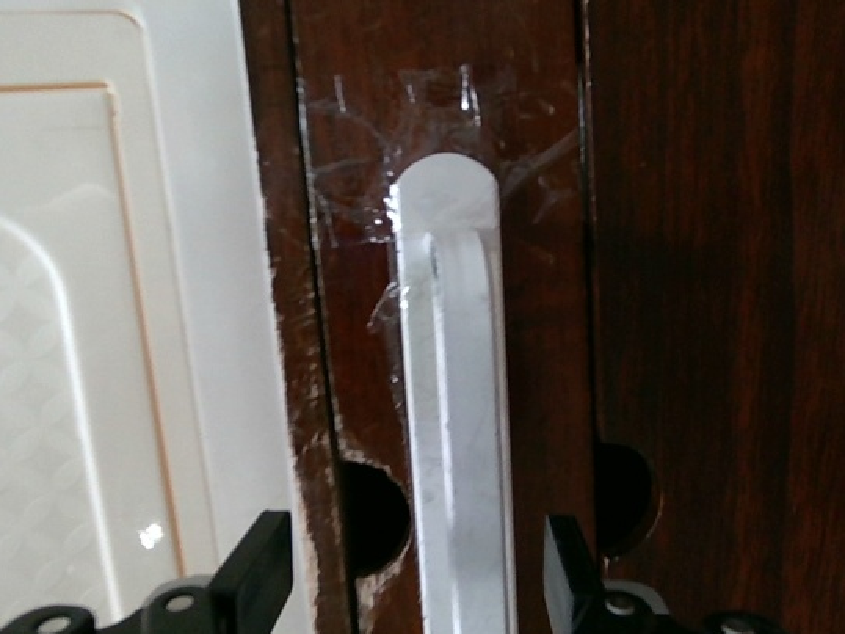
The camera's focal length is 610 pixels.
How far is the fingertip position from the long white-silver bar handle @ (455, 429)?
2.4 centimetres
